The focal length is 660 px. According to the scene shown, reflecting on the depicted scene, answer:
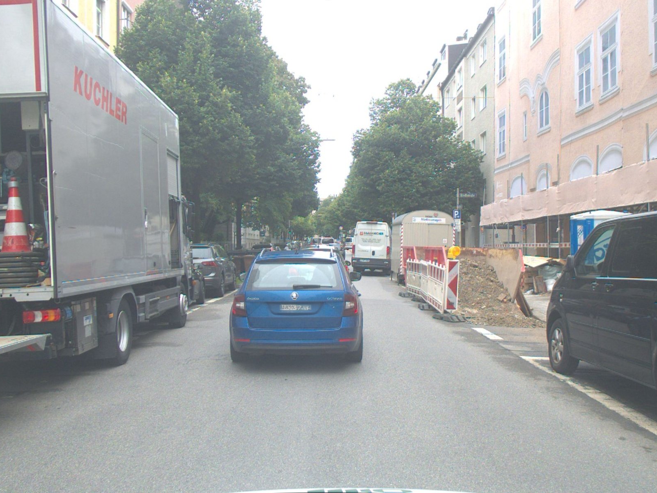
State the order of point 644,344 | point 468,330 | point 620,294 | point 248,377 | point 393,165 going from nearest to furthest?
1. point 644,344
2. point 620,294
3. point 248,377
4. point 468,330
5. point 393,165

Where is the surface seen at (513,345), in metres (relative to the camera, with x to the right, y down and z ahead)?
(2.98, 1.52, 10.72)

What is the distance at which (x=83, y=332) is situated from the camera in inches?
294

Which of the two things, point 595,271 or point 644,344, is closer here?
point 644,344

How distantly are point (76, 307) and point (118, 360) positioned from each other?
4.59 ft

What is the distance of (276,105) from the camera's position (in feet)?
81.3

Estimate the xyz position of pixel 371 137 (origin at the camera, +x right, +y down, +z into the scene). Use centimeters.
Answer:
(261, -629, 4014)

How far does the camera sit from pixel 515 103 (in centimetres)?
2980

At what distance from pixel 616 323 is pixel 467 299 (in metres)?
8.99

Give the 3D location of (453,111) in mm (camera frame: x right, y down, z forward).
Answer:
(9858, -10145, 52195)

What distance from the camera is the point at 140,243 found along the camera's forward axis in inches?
362

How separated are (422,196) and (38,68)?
115ft

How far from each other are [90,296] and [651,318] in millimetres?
6350

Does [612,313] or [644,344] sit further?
[612,313]

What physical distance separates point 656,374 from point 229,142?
60.6 feet

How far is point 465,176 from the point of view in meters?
39.4

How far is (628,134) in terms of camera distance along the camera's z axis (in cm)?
1853

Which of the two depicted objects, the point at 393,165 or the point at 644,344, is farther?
the point at 393,165

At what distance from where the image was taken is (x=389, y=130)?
129 ft

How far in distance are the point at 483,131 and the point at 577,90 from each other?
19694 millimetres

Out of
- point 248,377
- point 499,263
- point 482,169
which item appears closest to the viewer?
point 248,377

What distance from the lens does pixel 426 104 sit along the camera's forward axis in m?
41.8

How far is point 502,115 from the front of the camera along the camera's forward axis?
105 ft
